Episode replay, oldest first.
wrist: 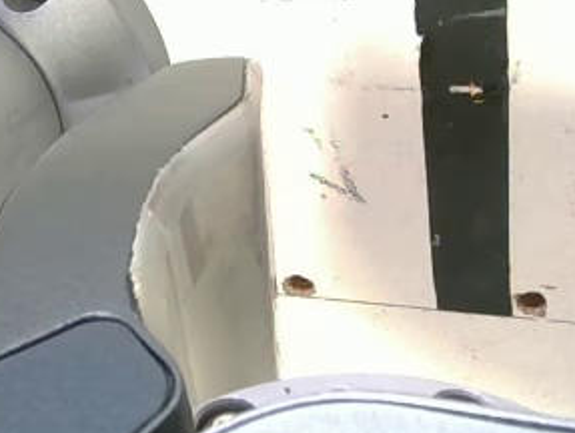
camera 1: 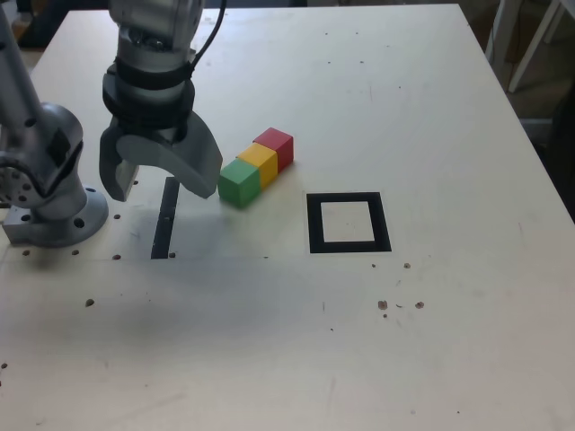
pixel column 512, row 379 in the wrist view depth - 23.1 cm
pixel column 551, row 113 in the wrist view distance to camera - 18.0 cm
